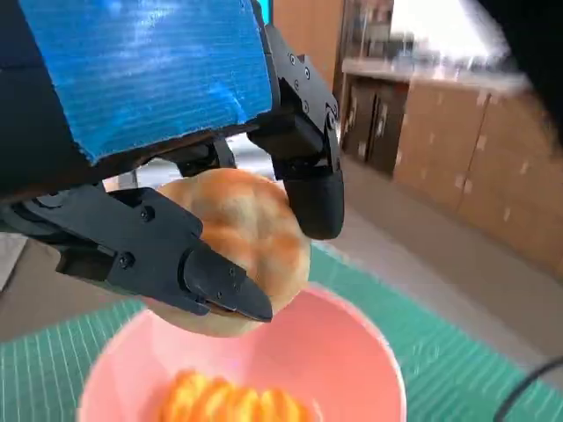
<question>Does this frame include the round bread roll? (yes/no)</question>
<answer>yes</answer>
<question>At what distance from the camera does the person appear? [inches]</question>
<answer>can't see any person</answer>
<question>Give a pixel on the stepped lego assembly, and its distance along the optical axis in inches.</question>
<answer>stepped lego assembly not visible</answer>
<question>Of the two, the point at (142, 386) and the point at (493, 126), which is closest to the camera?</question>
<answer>point at (142, 386)</answer>
